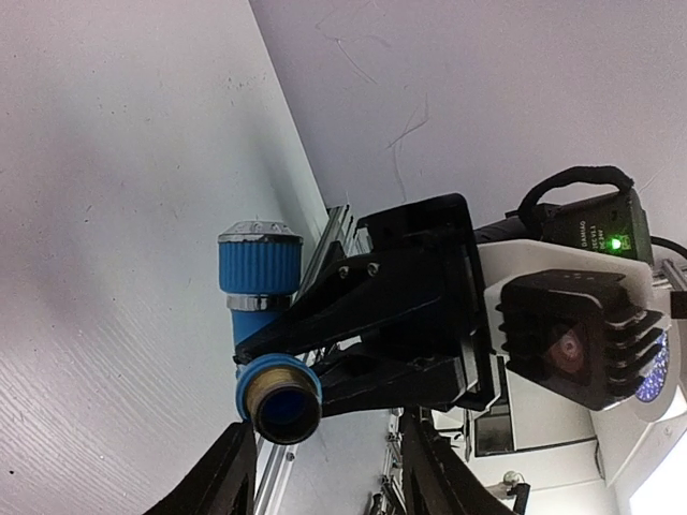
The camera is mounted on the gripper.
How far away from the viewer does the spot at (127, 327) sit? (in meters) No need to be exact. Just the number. 0.24
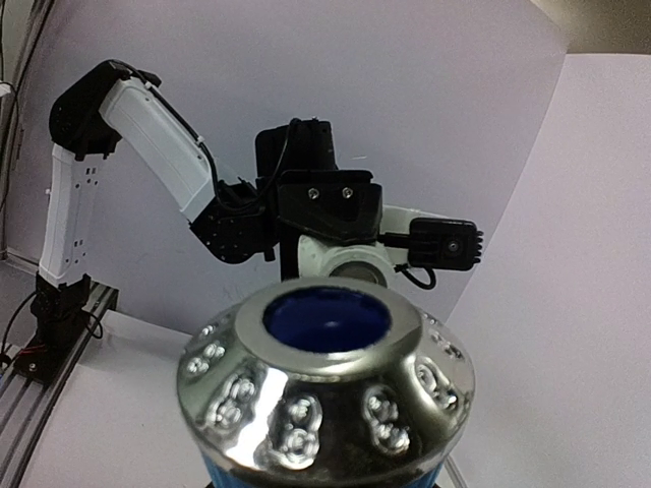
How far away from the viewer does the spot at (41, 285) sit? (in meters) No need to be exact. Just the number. 0.40
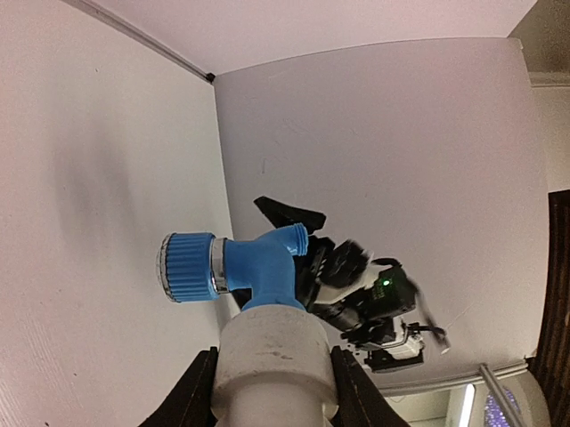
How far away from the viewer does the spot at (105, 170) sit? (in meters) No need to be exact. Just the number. 0.41
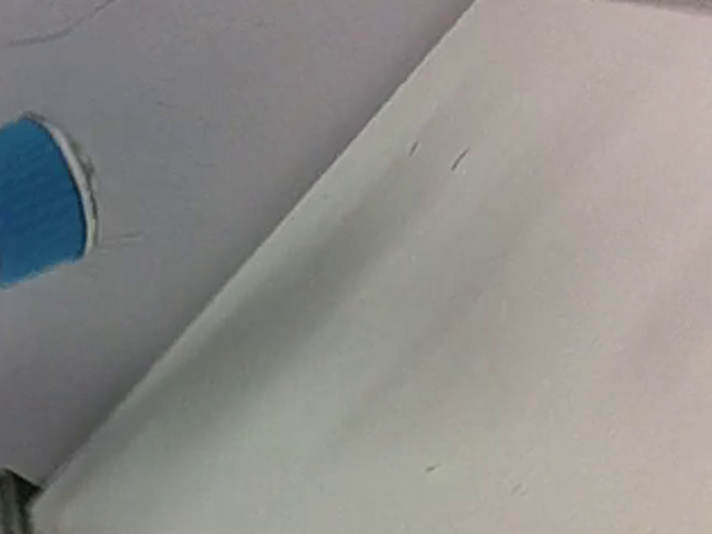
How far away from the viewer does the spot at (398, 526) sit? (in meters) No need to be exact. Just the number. 0.44
